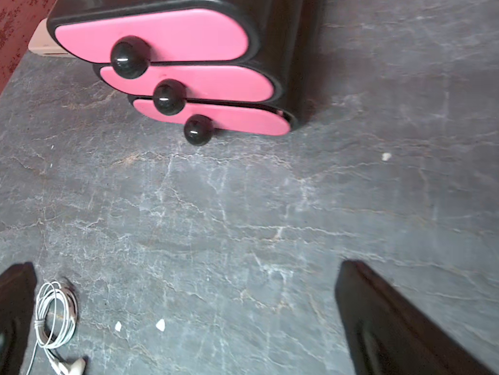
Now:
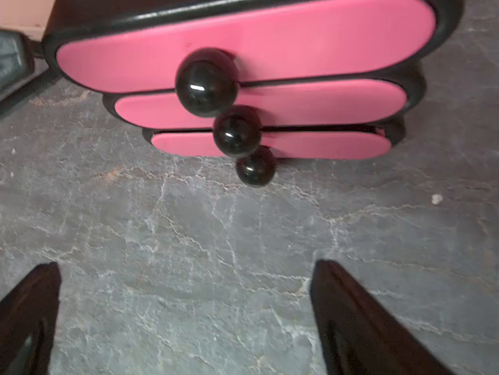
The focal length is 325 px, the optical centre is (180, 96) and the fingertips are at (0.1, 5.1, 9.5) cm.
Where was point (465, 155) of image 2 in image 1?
[410, 120]
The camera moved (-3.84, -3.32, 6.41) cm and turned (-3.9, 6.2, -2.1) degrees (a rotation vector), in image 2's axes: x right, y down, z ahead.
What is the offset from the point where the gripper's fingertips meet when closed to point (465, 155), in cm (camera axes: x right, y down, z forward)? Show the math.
In image 1: (410, 120)
Lens distortion: small
Without the rotation = (410, 120) rotated by (3.9, -6.2, 2.1) degrees = (360, 104)
Shift in x = 360 − 465 = -105 px
Pixels from centre = 360 − 180 = 180 px
Depth = (focal length × move right − pixels from centre × move ahead) / shift = (325 × (-3.84) − 180 × 6.41) / (-105) = (-1248 − 1153.8) / (-105) = -2401.8 / (-105) = 22.9 cm
Right of the camera ≈ 20.1 cm
Down from the camera ≈ 3.9 cm
Offset = (right, down, depth) − fingertips = (20.1, 3.9, 22.9) − (0.1, 5.1, 9.5) = (20.0, -1.2, 13.4) cm
Would closing now pinch that exact spot? no
